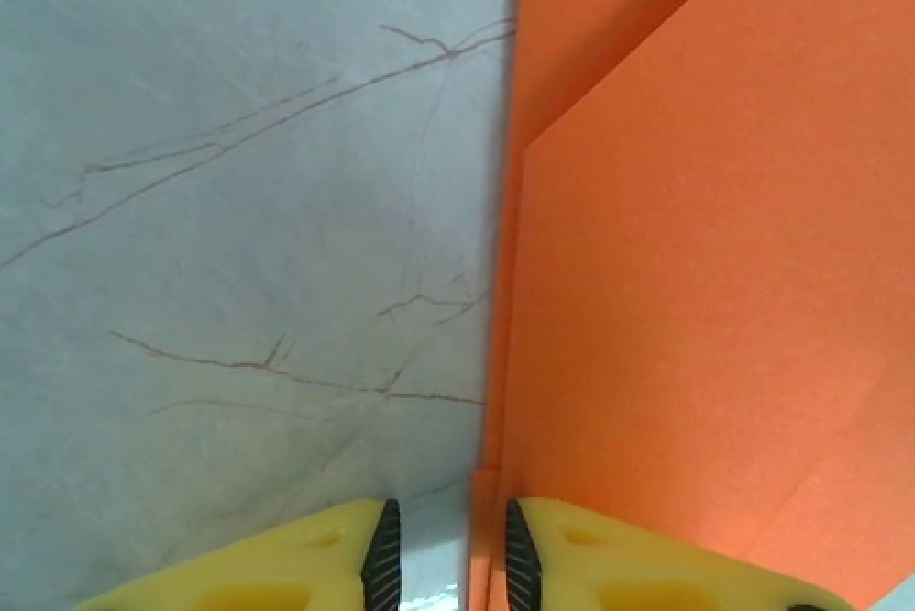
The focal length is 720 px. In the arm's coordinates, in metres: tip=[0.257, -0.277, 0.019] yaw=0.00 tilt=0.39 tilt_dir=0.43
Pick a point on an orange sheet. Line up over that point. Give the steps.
Orange sheet: pixel (752, 213)
Spot straight below the gripper: (444, 520)
Error right in the image ≈ 0.040 m
Error up in the image ≈ 0.040 m
Image right, in the arm's axes = (cos(yaw), sin(yaw)) = (cos(0.00), sin(0.00)) = (1.000, 0.000)
Image up, in the arm's axes = (-sin(yaw), cos(yaw)) = (0.000, 1.000)
Move = error right × image right + error up × image up = 0.040 × (1.000, 0.000) + 0.040 × (0.000, 1.000) = (0.040, 0.040) m
Target = tip + move = (0.257, -0.277) + (0.040, 0.040) = (0.297, -0.237) m
Distance to move = √(0.040² + 0.040²) = 0.057 m
Lined up before the move (within 0.02 m)? 0.057 ≥ 0.02, so no
